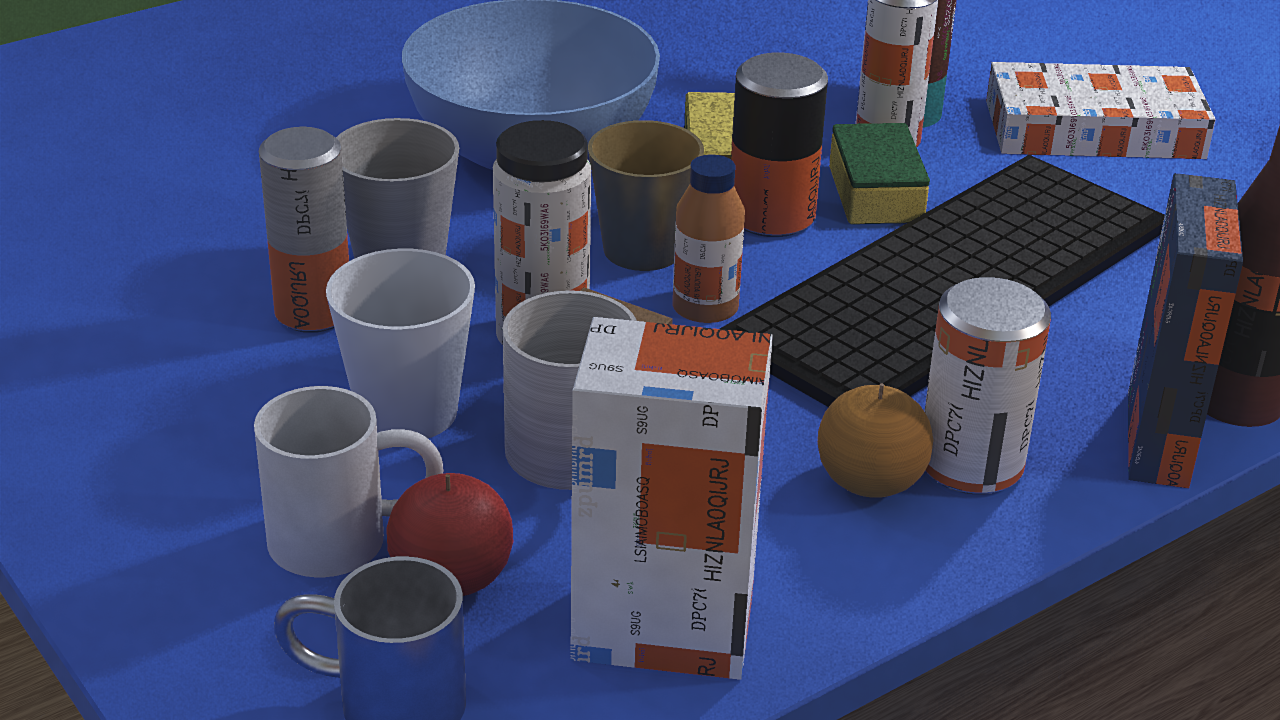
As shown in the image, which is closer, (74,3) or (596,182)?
(596,182)

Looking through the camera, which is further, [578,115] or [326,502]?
[578,115]

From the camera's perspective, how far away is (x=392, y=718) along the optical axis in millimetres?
1017

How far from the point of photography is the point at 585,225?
1.274 m

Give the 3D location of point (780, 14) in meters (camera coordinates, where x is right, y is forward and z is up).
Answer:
(0.126, 1.769, 0.310)

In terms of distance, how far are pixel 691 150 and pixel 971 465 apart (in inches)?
13.48

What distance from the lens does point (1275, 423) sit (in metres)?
1.283

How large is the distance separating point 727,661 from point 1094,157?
2.207 ft

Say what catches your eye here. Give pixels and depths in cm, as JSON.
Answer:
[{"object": "can", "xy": [778, 141], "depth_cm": 140.5}]

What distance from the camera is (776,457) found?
1.240m

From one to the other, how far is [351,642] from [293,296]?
382 mm

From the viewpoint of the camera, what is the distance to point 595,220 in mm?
1469

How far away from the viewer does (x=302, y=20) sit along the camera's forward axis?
5.689ft

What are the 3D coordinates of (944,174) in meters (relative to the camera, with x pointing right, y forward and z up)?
(0.238, 1.539, 0.145)

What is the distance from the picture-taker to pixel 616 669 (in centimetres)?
108.1

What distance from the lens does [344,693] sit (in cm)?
103.1

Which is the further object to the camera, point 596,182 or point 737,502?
point 596,182

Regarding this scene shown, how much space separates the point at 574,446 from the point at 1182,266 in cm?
38.6
